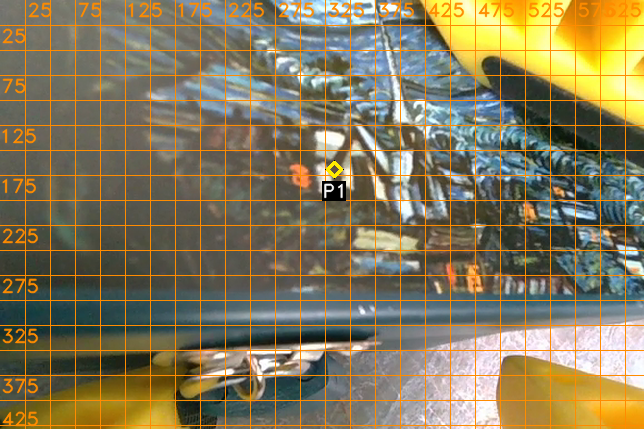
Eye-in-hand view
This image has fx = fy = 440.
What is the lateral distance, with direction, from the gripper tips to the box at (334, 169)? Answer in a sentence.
The TCP must translate sideways to align with the box at (334, 169), by 0.1 inches to the left.
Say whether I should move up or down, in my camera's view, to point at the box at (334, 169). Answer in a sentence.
In the gripper's camera frame, the direction toward the box at (334, 169) is up.
